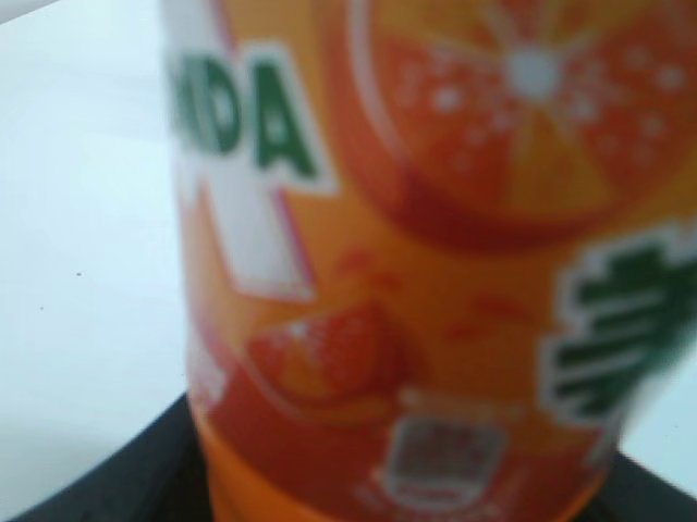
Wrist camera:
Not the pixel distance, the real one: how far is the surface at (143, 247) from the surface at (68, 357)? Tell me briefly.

About 67 millimetres apart.

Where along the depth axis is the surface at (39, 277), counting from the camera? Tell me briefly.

Roughly 234 millimetres from the viewpoint.

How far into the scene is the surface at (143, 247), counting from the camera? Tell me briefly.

The depth is 255 millimetres.

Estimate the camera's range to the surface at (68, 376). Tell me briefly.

I'd estimate 195 millimetres.

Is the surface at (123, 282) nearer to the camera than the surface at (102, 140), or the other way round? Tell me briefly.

the surface at (123, 282)

